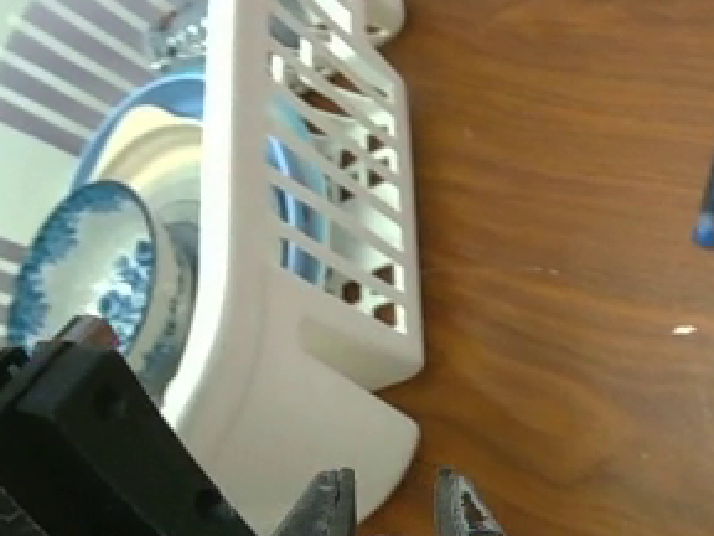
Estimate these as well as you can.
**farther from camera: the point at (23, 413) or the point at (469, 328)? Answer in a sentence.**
Given the point at (23, 413) and the point at (469, 328), the farther one from the lens is the point at (469, 328).

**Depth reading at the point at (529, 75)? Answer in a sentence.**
The depth of the point at (529, 75) is 50.2 centimetres.

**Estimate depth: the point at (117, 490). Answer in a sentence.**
From where the picture was taken, the point at (117, 490) is about 19.7 centimetres away.

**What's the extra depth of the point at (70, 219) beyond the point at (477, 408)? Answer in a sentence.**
From the viewpoint, the point at (70, 219) is farther than the point at (477, 408) by approximately 7.4 centimetres.

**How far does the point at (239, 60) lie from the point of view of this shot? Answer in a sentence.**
Seen from the camera, the point at (239, 60) lies at a depth of 39.0 centimetres.

